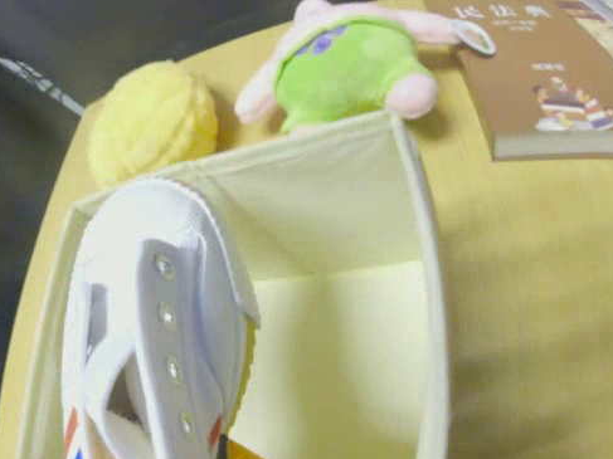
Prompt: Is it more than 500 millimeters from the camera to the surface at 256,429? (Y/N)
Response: N

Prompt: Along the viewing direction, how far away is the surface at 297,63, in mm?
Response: Approx. 324 millimeters

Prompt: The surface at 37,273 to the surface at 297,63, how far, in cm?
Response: Approx. 45.8 centimeters

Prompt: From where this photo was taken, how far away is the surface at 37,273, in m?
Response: Approx. 0.481 meters

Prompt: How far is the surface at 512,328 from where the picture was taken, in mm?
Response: Approx. 262 millimeters

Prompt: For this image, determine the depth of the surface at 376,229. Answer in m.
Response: Approx. 0.242 meters

